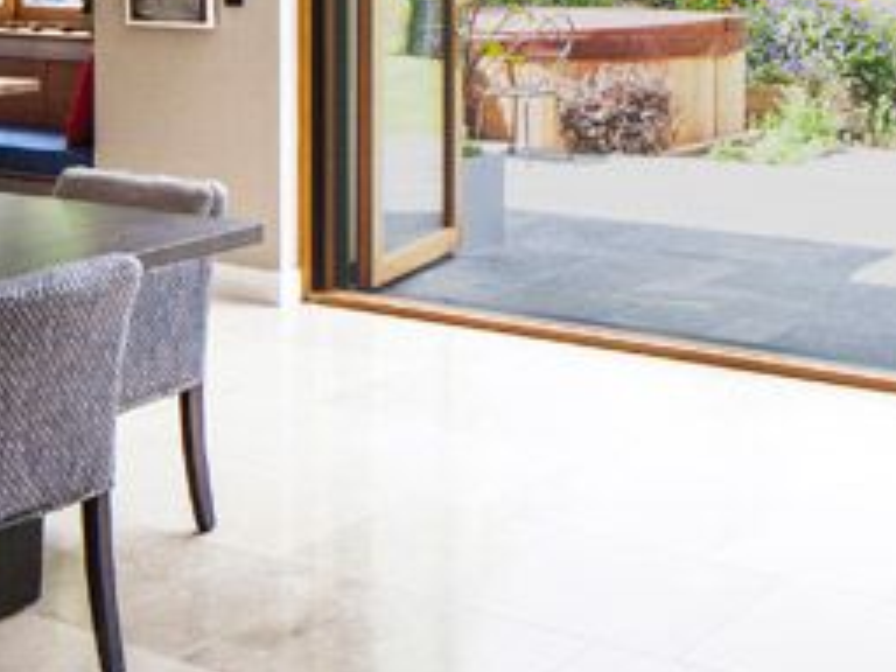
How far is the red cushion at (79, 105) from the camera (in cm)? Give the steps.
Edge pixels: (83, 62), (80, 152)
Actual size ≈ 37.5 cm
Size in the image = √((83 - 80)² + (152 - 62)²) = 90 px
Focal length ≈ 1730 px
Distance = focal length · actual size / size in the image = 1730 · 37.5 / 90 = 720.8 cm
